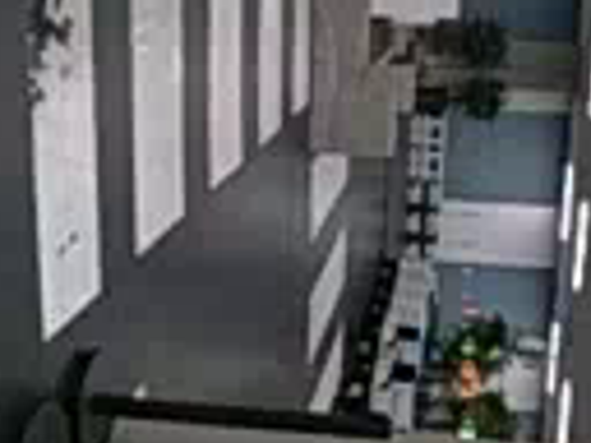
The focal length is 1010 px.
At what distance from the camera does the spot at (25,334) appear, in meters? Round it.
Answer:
2.50 m
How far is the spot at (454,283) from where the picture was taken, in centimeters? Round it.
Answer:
1363 cm
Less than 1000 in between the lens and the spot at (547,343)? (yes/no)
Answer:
yes
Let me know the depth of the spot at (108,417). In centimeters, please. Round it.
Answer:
302 cm
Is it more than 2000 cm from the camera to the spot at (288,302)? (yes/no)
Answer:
no
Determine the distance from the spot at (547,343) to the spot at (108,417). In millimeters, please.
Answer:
11221 mm
